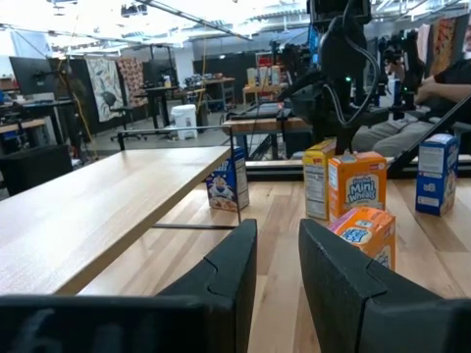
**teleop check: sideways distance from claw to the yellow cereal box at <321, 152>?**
98 mm right.

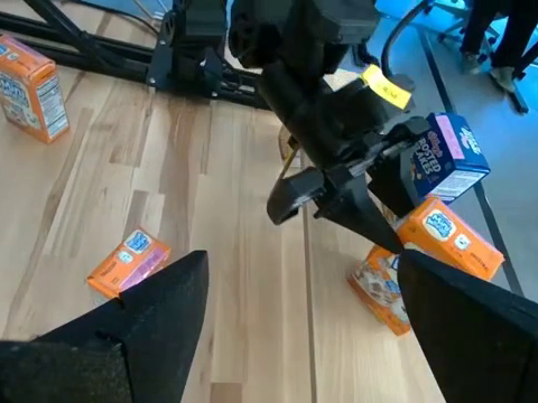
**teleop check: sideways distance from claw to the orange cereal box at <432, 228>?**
110 mm right.

